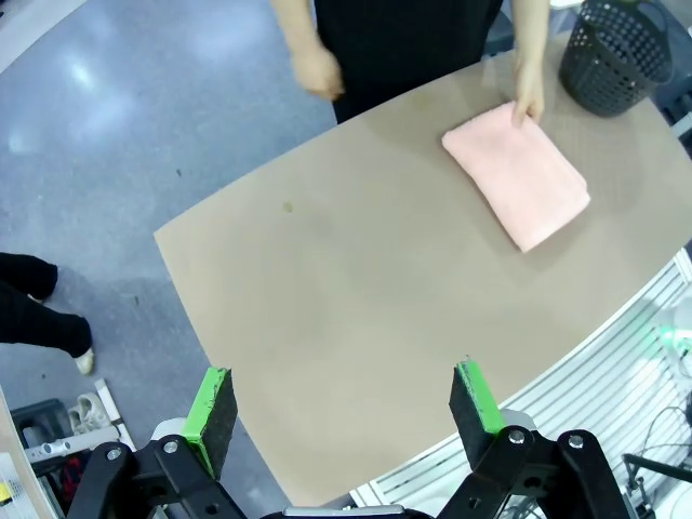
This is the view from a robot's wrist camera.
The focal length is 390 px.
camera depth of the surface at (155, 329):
156.2 cm
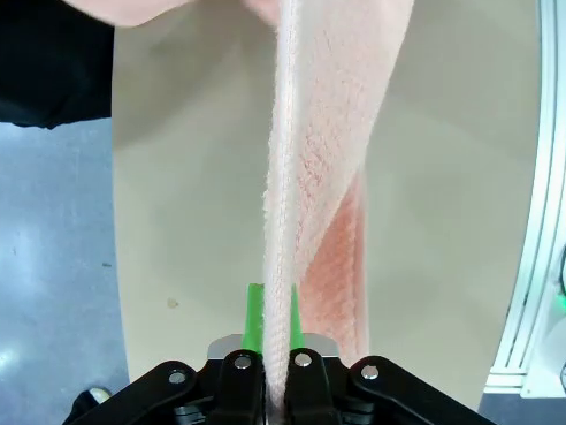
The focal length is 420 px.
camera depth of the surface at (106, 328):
180.9 cm
